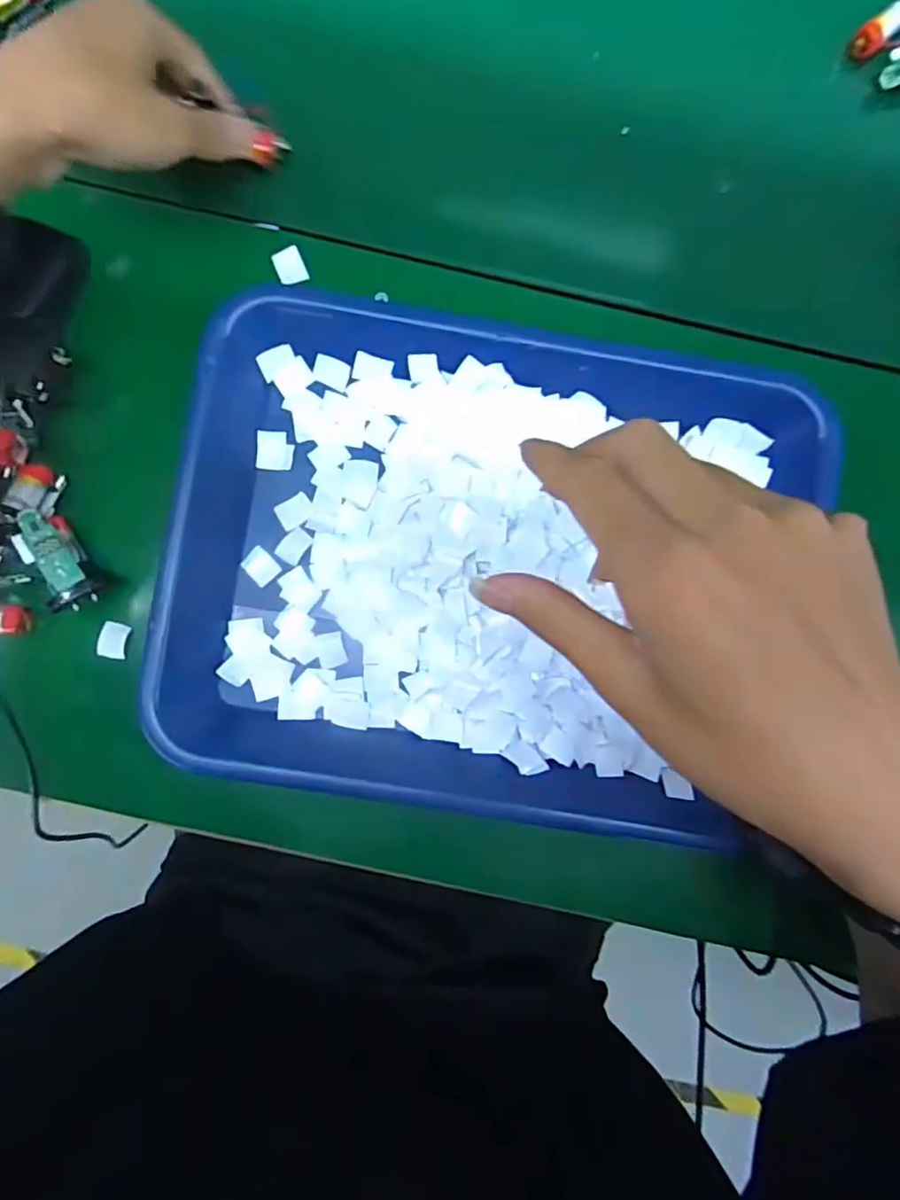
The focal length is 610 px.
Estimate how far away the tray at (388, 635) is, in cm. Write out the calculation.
Endpoints: (192, 393), (833, 503)
True size ≈ 34.8 cm
Size in pixels = √((833 − 192)² + (503 − 393)²) = 650 px
Depth = focal length × true size / size in pixels = 610 × 34.8 / 650 = 32.7 cm
